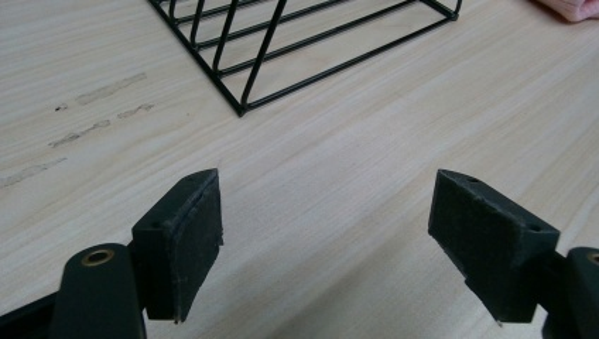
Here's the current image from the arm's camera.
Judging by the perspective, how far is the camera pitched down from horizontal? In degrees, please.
58
